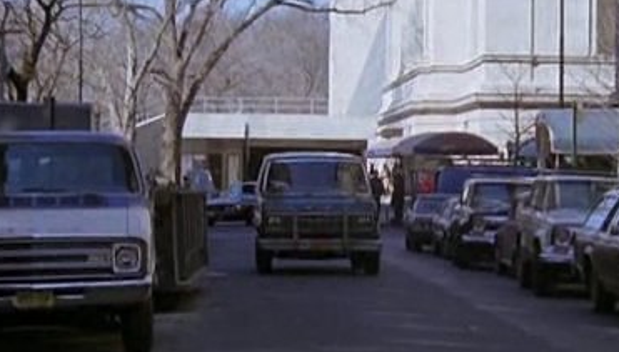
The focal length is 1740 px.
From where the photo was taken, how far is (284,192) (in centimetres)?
2990

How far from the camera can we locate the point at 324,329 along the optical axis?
19632 millimetres

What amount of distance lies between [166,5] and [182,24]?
225cm

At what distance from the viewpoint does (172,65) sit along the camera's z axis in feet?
198

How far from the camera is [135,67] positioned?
59.3 metres

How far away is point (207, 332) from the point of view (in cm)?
1921

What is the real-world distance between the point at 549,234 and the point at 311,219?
5.03 meters

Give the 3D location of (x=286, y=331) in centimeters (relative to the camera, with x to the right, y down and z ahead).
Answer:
(-26, 173, 1942)

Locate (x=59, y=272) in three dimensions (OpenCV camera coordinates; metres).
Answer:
(-2.23, 0.86, 15.63)

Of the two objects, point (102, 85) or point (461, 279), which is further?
point (102, 85)

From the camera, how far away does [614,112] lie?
4523 cm

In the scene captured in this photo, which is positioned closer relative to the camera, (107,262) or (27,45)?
(107,262)

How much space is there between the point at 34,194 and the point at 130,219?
1138mm

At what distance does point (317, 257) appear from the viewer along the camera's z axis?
102 feet

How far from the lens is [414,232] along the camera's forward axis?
4134cm

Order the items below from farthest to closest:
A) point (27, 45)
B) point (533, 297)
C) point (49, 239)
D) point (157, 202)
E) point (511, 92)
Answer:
point (511, 92) → point (27, 45) → point (533, 297) → point (157, 202) → point (49, 239)

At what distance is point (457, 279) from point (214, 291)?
564cm

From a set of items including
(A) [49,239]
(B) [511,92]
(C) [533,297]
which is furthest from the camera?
(B) [511,92]

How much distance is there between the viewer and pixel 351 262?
105 ft

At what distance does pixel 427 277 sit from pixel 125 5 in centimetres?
2704

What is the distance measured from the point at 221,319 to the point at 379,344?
11.5 ft

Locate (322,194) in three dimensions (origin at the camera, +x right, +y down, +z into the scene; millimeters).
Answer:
(229, 315, 29883)

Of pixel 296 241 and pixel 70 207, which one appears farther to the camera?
pixel 296 241
